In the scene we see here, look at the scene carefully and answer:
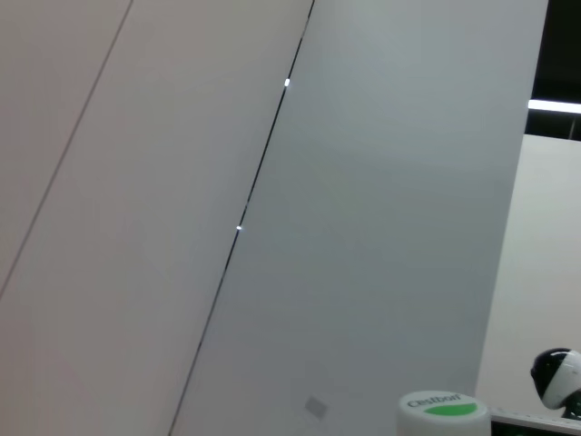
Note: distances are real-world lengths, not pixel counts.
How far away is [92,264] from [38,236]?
8.0 centimetres

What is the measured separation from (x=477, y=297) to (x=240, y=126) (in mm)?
421

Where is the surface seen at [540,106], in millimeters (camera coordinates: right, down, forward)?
(1784, -791, 3891)

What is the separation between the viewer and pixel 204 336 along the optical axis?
834 millimetres

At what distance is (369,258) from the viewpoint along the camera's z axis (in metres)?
0.847

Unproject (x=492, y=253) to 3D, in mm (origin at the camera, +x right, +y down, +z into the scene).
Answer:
(303, 49, 811)

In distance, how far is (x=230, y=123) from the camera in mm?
784

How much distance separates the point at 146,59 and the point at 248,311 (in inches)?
16.59

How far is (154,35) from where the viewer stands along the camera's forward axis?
23.63 inches

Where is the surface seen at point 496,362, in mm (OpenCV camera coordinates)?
(931, 629, 2455)

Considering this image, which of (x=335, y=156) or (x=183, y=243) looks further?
(x=335, y=156)

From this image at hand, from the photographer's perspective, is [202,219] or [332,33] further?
[332,33]

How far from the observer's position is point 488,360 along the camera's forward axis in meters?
2.467

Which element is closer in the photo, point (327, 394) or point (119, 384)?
point (119, 384)

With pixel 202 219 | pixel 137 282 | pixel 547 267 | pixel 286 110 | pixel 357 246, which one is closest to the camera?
pixel 137 282

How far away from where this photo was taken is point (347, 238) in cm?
86.7

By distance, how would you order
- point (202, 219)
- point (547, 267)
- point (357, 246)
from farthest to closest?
point (547, 267), point (357, 246), point (202, 219)

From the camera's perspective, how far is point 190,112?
0.685 metres

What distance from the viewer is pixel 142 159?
24.11 inches

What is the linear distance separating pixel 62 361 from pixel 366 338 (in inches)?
16.62

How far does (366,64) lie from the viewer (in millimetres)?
982

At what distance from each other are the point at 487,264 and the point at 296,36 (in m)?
0.487

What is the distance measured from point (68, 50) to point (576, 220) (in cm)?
269.2
